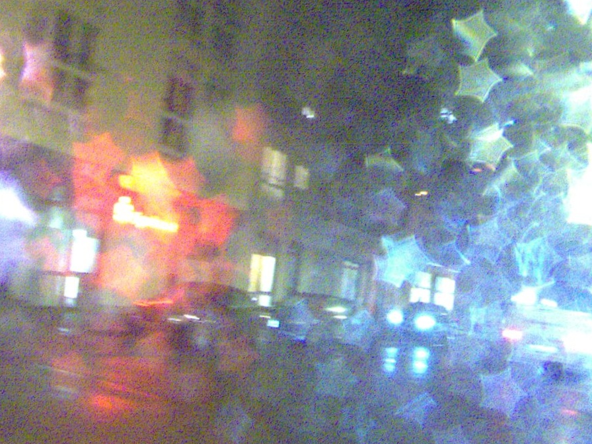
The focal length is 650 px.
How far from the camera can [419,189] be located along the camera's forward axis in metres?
22.4

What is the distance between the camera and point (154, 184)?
14933 mm

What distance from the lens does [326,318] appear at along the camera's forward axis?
61.6 ft

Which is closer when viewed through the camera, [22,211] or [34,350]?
[34,350]

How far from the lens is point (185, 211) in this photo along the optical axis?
67.3ft

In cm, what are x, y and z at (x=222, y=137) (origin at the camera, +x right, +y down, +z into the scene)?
(-196, -215, 1738)

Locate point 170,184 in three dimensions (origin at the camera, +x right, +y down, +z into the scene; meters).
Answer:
(-2.94, -0.83, 15.22)

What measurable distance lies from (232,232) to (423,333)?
10360 millimetres

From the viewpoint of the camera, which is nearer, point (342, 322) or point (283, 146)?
point (342, 322)

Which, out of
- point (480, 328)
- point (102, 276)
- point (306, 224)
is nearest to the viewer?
point (102, 276)

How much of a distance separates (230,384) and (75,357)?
2.72 metres

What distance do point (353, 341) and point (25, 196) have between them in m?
10.9

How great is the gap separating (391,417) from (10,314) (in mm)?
8648

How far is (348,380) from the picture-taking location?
12.0 meters

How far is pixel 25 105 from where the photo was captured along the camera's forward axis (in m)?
11.3

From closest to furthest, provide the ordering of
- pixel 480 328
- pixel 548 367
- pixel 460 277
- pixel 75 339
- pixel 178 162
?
pixel 75 339 < pixel 178 162 < pixel 548 367 < pixel 480 328 < pixel 460 277

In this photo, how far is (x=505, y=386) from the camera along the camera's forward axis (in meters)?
14.6

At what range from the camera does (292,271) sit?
25316 millimetres

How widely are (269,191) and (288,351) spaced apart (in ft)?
26.6

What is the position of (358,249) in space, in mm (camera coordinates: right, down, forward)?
(2930, 1294, 31621)

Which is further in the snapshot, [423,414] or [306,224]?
[306,224]

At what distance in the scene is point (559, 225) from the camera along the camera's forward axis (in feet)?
128

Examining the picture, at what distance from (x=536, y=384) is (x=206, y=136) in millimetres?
10831
